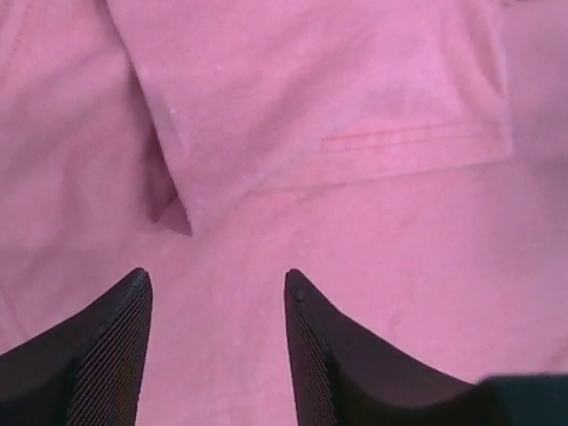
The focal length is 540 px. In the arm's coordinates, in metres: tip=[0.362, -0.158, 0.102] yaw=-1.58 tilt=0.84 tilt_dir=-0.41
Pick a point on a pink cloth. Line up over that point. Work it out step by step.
Pink cloth: at (391, 87)
Where the gripper would land: (140, 235)
Offset right in the image ≈ 0.122 m
Offset up in the image ≈ 0.066 m
Image right, in the arm's axes = (cos(yaw), sin(yaw)) = (cos(-1.58), sin(-1.58)) = (-0.009, -1.000)
Image up, in the arm's axes = (-sin(yaw), cos(yaw)) = (1.000, -0.009)
Move = offset right · image right + offset up · image up = 0.122 · (-0.009, -1.000) + 0.066 · (1.000, -0.009) = (0.065, -0.123) m
New position = tip + move = (0.362, -0.158) + (0.065, -0.123) = (0.427, -0.281) m
Distance to move = √(0.065² + (-0.123)²) = 0.139 m
Lined up before the move (within 0.02 m)? 0.139 ≥ 0.02, so no
